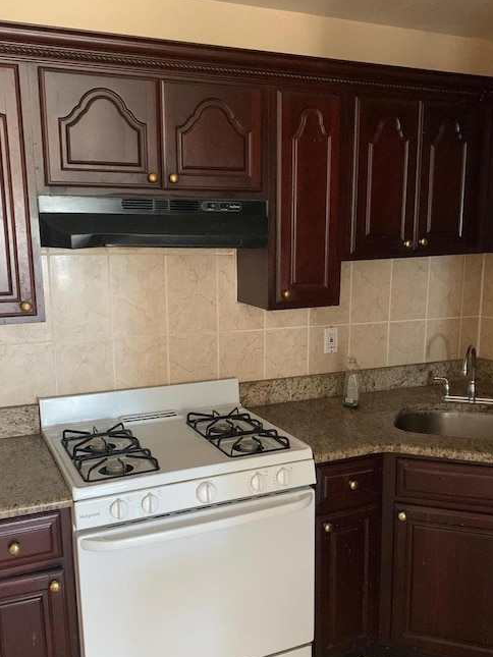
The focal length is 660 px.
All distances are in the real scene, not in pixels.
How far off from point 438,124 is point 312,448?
1375 millimetres

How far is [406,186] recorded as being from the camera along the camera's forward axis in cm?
259

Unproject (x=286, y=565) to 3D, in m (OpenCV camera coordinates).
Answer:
(0.13, 0.78, 2.13)

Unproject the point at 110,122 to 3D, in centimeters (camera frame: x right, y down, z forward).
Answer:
(-42, -64, 210)

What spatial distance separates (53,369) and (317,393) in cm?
111

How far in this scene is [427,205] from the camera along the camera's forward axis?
2.64 m

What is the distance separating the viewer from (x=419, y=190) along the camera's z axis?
8.57 ft

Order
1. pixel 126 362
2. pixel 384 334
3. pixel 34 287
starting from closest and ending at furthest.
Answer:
pixel 34 287, pixel 126 362, pixel 384 334

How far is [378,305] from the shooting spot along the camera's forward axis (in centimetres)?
295

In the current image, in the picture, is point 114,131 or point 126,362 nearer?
point 114,131

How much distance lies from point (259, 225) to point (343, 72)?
63 centimetres

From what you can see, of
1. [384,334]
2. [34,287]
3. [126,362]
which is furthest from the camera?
[384,334]

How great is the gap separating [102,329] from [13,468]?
0.62 metres

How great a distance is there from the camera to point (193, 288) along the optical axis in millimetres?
2589

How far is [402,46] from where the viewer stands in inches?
111

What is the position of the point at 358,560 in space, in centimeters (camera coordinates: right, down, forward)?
(41, 85, 234)

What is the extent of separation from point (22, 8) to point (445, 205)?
1.69 metres

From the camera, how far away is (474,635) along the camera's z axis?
231 cm

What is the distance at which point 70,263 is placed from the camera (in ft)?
7.84

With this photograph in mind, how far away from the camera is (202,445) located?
2214 millimetres

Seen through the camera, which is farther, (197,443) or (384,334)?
(384,334)

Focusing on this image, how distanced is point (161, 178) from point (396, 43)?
1.31 meters

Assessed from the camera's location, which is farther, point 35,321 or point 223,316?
point 223,316
